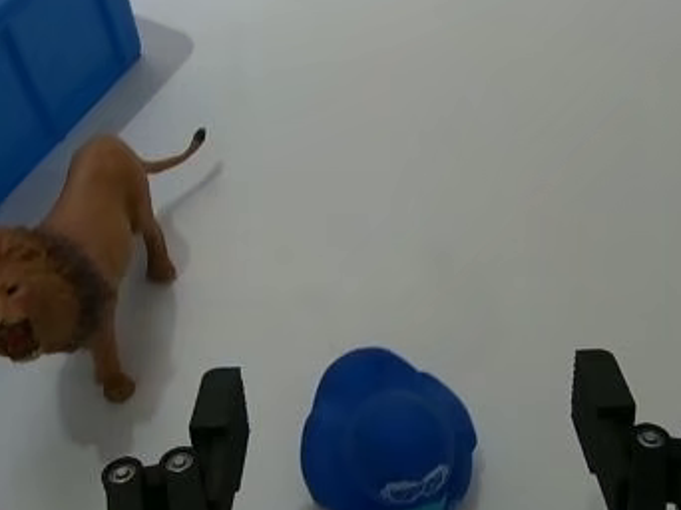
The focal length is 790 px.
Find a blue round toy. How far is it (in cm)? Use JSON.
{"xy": [387, 449], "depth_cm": 19.0}
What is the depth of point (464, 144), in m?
0.308
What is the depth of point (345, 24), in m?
0.358
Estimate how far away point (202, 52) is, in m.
0.345
